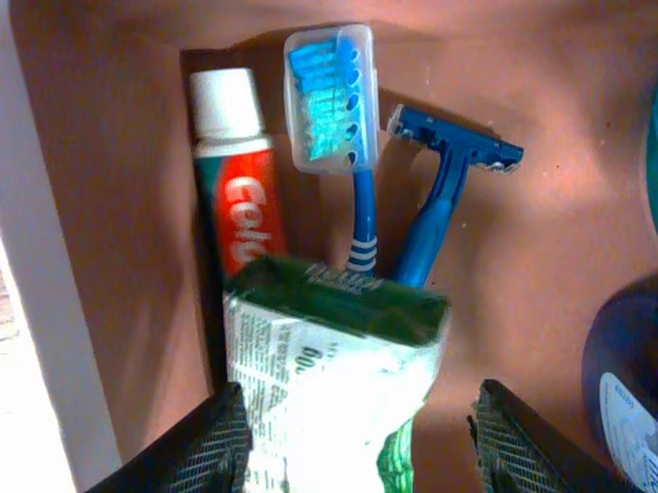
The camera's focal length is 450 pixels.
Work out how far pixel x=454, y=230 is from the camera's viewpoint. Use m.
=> That's 0.155 meters.
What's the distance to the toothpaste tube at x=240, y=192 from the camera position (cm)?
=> The depth is 14.0 centimeters.
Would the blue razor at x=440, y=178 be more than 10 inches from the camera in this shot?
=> no
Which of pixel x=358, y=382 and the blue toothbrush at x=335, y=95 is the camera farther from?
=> The blue toothbrush at x=335, y=95, it's more distant.
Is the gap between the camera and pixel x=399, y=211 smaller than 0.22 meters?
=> yes
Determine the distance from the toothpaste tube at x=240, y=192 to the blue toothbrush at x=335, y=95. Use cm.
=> I'd say 4.1 centimeters.
